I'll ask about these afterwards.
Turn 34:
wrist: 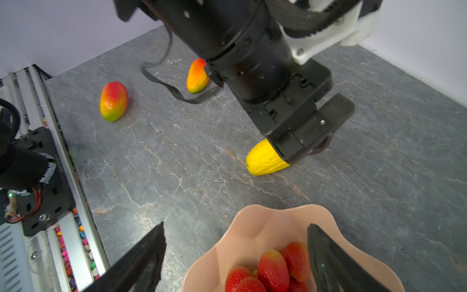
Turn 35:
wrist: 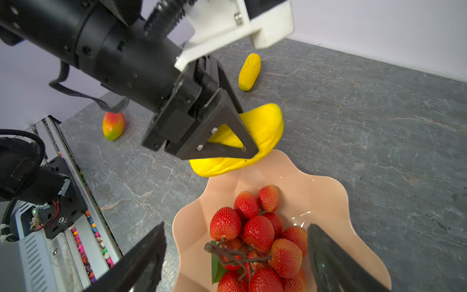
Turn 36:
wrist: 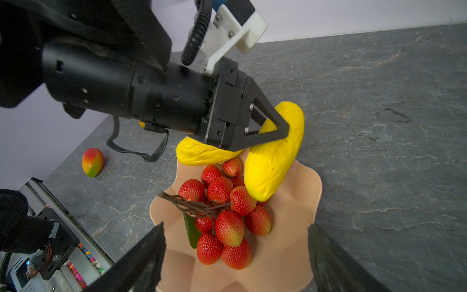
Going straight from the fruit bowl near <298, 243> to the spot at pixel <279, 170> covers nine centimetres.
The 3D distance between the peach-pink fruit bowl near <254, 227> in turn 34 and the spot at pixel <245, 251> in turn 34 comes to four centimetres.
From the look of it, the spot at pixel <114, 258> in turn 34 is twenty-five centimetres from the camera.
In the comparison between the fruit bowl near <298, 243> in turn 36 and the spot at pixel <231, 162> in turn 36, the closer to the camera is the fruit bowl near <298, 243> in turn 36.
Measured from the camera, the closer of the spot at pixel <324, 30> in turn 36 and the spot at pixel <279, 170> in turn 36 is the spot at pixel <279, 170> in turn 36.
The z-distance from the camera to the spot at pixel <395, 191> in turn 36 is twenty-three centimetres.
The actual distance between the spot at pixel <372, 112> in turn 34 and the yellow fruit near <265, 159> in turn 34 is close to twenty-seven centimetres.
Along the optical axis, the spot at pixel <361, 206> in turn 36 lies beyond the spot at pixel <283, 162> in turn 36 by five centimetres.
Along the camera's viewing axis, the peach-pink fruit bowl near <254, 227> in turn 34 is twenty-two centimetres out.
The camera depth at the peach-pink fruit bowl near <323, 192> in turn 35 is twenty-four centimetres.
